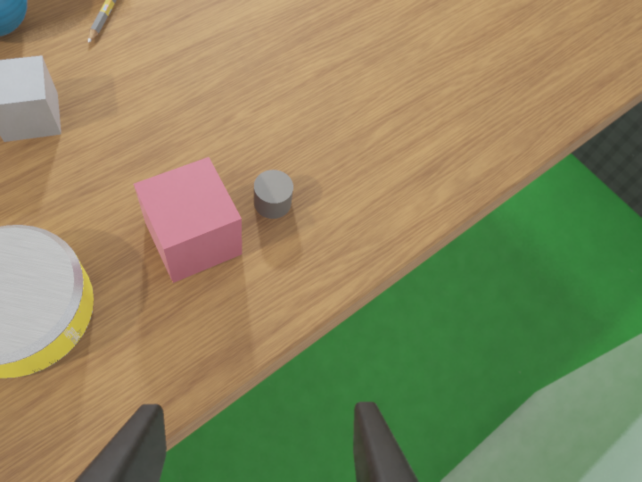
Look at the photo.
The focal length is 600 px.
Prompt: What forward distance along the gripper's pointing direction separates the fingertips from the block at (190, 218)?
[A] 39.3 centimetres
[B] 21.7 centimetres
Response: B

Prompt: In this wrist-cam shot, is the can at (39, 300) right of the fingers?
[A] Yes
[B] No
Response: B

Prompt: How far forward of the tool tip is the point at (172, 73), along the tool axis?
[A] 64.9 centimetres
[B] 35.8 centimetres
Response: B

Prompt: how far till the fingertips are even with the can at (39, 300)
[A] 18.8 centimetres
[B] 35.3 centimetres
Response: A

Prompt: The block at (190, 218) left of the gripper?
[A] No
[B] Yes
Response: B

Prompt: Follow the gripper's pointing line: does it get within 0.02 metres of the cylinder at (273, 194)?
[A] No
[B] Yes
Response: B

